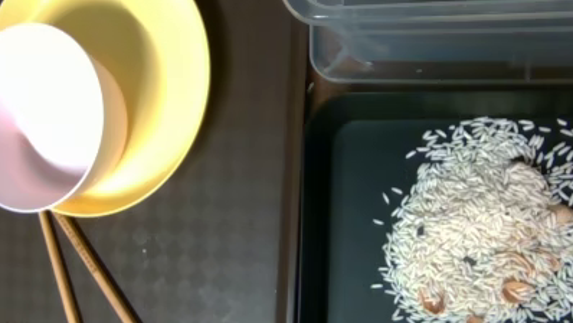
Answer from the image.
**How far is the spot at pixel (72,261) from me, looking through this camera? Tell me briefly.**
In this image, the depth of the spot at pixel (72,261) is roughly 33.2cm.

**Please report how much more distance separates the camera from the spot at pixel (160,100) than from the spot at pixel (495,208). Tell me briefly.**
Depth-wise, the spot at pixel (160,100) exceeds the spot at pixel (495,208) by 5.4cm.

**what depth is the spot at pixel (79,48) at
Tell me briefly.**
The spot at pixel (79,48) lies at roughly 28.4cm from the camera.

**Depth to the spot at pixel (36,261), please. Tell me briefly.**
The spot at pixel (36,261) is at a depth of 33.9cm.

